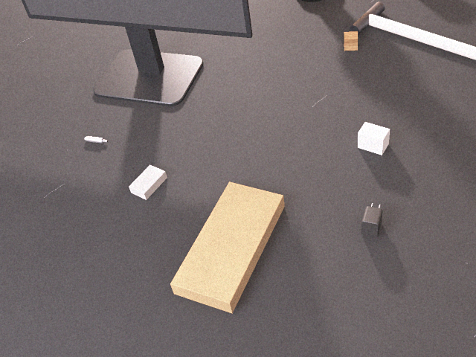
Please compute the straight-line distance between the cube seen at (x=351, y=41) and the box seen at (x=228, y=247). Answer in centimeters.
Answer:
60.4
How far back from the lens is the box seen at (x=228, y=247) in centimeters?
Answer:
100.9
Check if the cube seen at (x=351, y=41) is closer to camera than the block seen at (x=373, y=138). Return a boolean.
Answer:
false
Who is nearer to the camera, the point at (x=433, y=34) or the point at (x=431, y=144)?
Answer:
point at (x=431, y=144)
